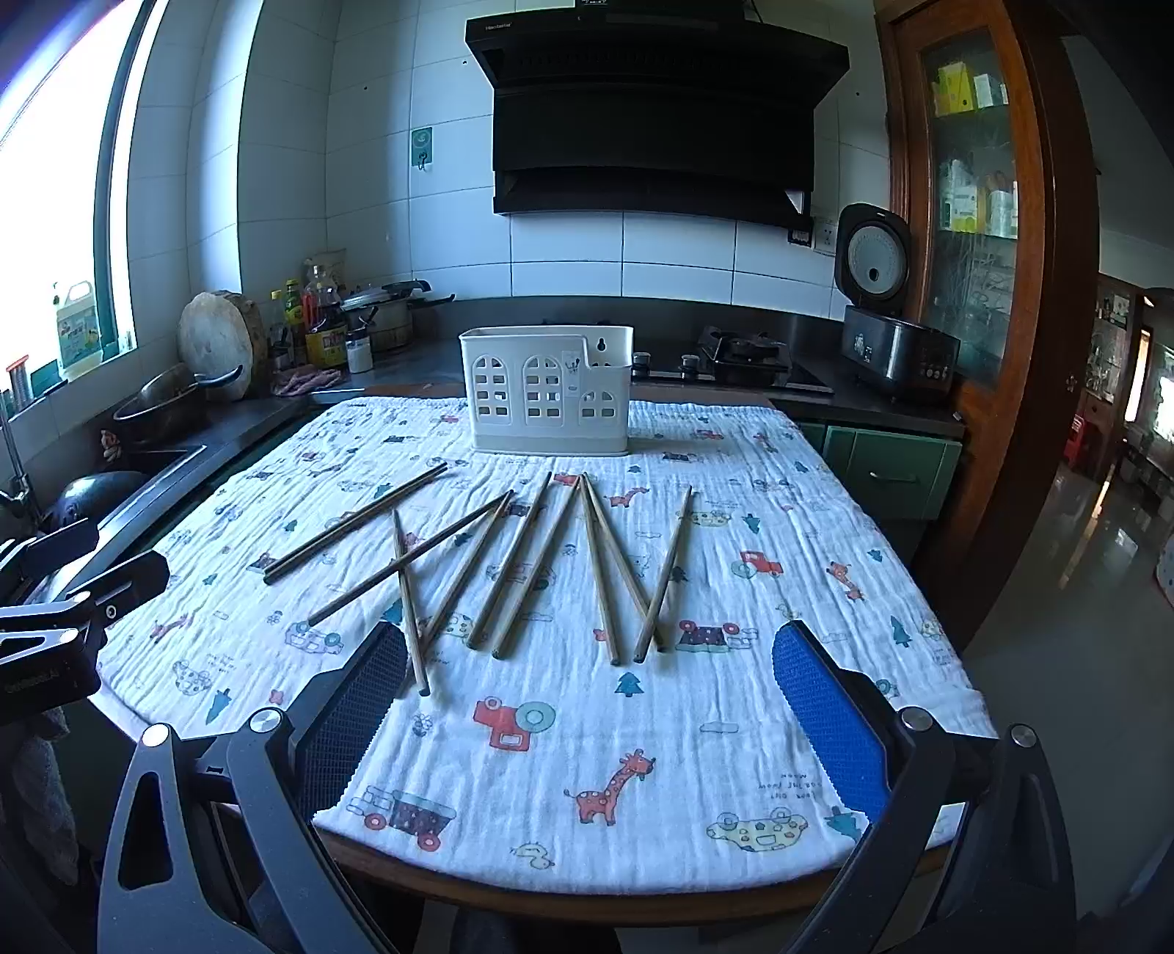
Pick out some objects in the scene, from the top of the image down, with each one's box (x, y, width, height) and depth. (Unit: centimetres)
- white plastic basket: [460, 325, 173, 131]; 49.0 cm
- gas stove: [632, 327, 201, 69]; 99.5 cm
- white patterned cloth: [101, 398, 893, 495]; 20.6 cm
- wooden chopstick: [263, 463, 185, 122]; 33.2 cm
- wooden chopstick: [420, 489, 94, 163]; 30.8 cm

